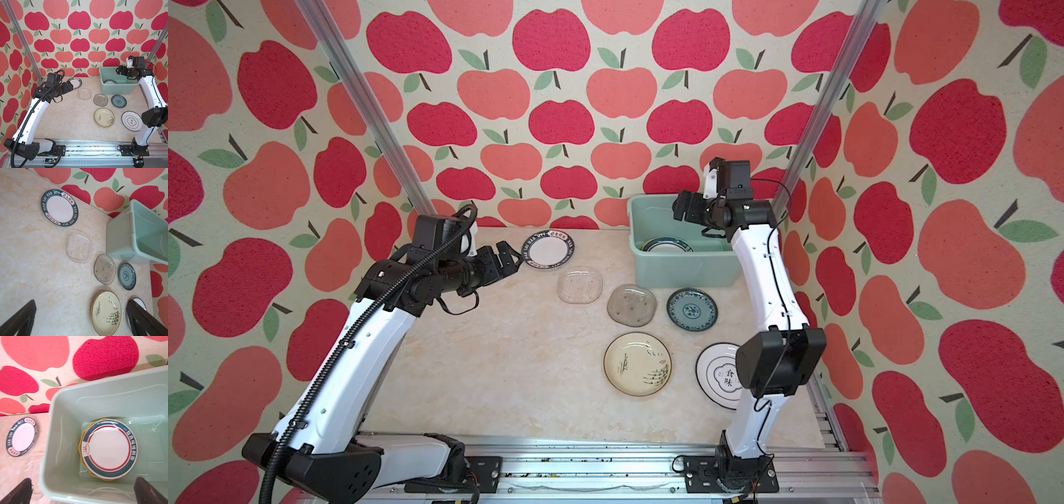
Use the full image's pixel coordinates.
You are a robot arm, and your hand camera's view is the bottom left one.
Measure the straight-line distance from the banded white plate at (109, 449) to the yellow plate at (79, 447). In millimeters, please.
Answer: Around 107 mm
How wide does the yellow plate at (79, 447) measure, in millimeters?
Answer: Around 189 mm
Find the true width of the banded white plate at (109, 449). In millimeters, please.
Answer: Around 189 mm
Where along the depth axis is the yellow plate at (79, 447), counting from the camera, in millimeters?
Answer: Around 422 mm
